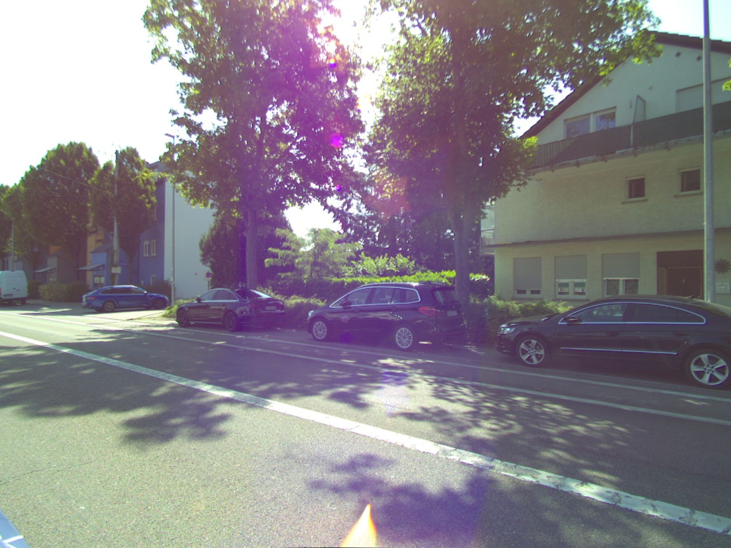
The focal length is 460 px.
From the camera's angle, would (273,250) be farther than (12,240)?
No

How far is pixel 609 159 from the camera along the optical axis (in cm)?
1664

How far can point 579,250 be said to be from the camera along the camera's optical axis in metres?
18.5

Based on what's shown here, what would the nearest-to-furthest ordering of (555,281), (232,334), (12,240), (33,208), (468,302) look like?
(468,302), (232,334), (555,281), (33,208), (12,240)

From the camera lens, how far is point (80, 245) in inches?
1535

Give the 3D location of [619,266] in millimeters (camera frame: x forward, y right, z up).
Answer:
(17555, 9407, 269)

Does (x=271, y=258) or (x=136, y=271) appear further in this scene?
(x=136, y=271)

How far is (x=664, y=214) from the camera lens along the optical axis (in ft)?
54.1

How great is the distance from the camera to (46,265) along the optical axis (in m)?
50.0

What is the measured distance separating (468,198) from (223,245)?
1630cm

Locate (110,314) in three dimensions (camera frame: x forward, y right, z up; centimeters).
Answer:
(2532, -1462, -226)

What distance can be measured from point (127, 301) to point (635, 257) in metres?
25.2

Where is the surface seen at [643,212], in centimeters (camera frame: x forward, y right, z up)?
(1696, 990, 213)

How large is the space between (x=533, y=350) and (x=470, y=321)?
3.53 meters

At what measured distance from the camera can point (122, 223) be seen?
3029 cm

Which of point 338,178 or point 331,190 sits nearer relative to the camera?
point 338,178

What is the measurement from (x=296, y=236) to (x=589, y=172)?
1541 cm

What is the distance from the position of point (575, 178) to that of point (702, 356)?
41.2 ft

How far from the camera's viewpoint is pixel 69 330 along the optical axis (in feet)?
47.1

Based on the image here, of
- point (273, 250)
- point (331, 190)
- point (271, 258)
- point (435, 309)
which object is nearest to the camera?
point (435, 309)

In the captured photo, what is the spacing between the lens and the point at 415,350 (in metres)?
10.8

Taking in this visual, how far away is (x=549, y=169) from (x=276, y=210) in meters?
11.2

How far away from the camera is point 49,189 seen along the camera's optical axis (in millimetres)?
35913
